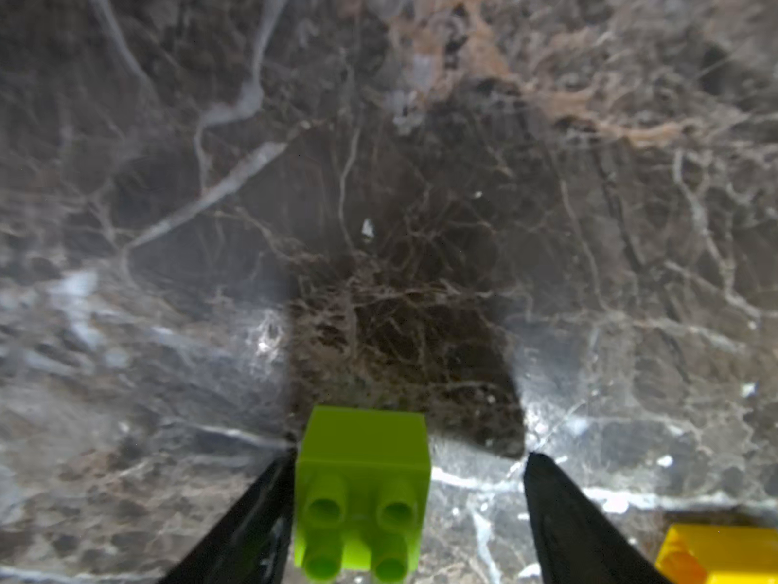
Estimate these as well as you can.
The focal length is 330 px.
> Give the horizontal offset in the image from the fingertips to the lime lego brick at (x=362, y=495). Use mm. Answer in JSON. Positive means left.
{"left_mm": 10}
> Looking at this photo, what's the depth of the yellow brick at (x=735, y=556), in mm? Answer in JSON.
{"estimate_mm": 102}
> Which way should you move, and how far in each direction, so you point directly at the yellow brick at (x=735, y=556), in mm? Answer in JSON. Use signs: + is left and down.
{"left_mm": -103, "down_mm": 30}
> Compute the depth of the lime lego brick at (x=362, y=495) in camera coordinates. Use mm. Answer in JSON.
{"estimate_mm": 76}
